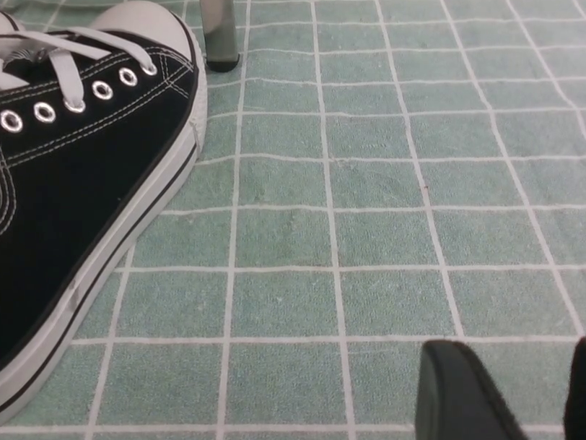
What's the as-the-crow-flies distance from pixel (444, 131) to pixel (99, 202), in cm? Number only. 20
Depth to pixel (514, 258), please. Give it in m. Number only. 0.31
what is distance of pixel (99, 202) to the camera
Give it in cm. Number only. 29
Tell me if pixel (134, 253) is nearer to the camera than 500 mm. Yes
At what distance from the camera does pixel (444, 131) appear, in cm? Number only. 39
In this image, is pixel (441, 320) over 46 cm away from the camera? No
